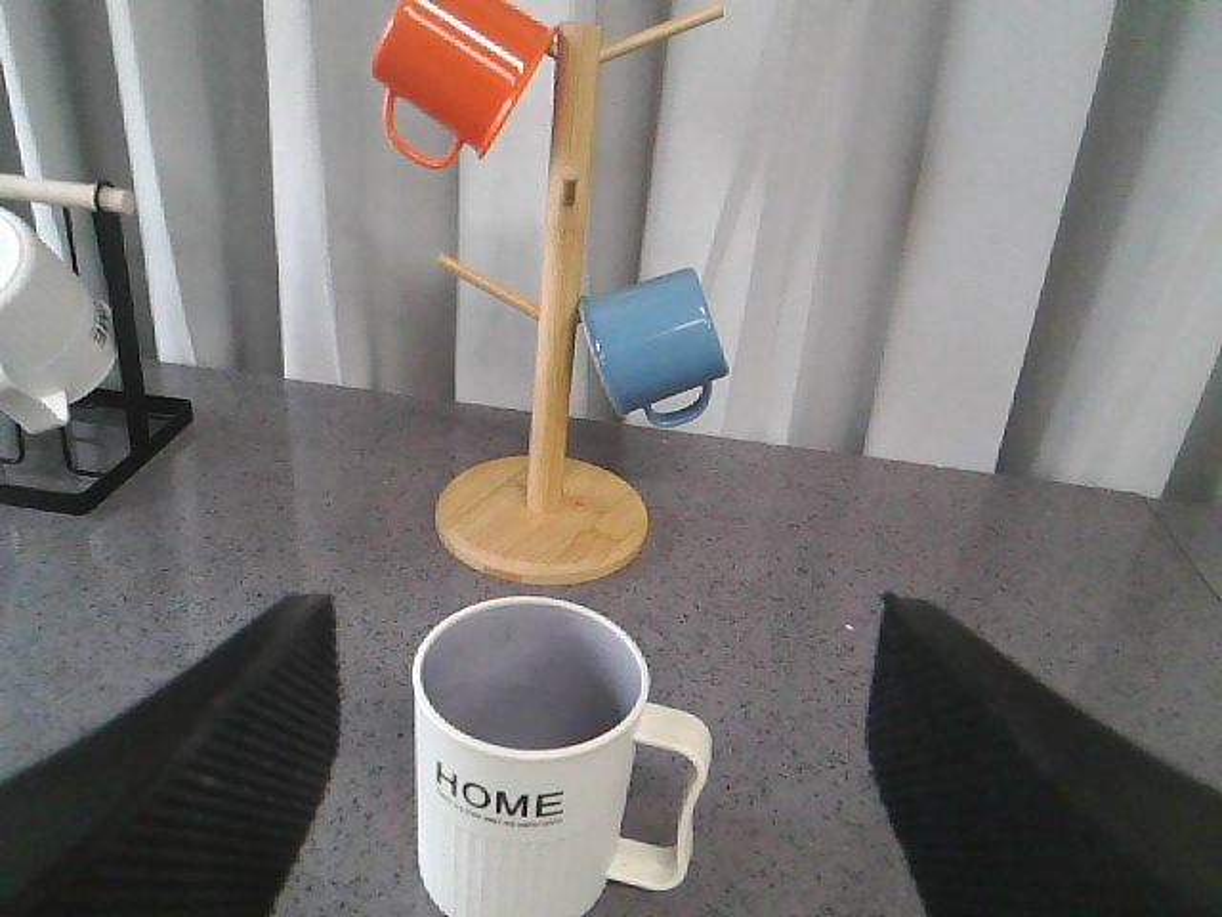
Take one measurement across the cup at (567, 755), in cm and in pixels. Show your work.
Actual size ≈ 10.2 cm
Endpoints: (417, 760), (709, 751)
Apparent size = √((709 - 417)² + (760 - 751)²) = 292 px
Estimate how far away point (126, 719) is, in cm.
8.3
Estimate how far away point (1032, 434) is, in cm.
70.5
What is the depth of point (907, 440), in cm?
70.6
